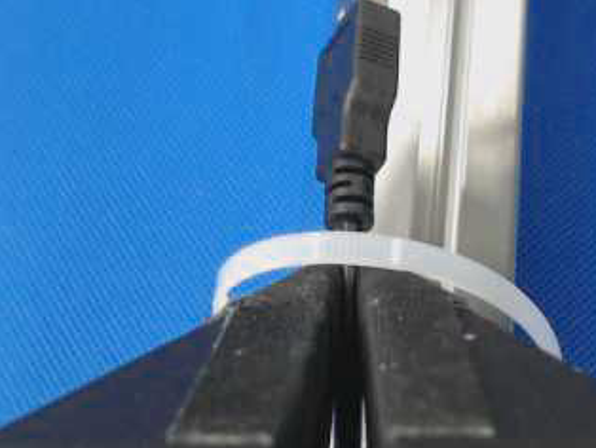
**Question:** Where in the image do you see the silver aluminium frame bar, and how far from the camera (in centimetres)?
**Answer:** x=486, y=18, 24 cm

